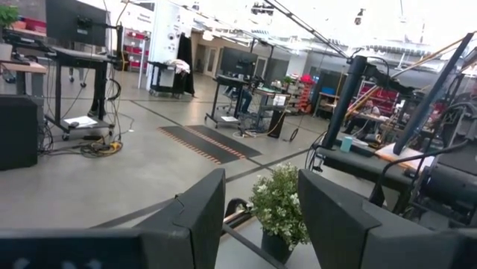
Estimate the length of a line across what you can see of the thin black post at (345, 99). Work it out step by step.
Physical size ≈ 37.4 cm
Edge pixels: (329, 148), (361, 56)
Size in pixels = √((361 − 329)² + (148 − 56)²) = 97 px
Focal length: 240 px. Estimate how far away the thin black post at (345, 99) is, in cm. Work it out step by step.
Depth = focal length × physical size / size in pixels = 240 × 37.4 / 97 = 92.5 cm
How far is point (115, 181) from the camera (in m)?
2.128
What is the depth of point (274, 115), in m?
4.447
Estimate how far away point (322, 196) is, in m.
0.080
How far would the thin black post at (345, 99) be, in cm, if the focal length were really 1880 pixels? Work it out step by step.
Depth = focal length × physical size / size in pixels = 1880 × 37.4 / 97 = 724.9 cm
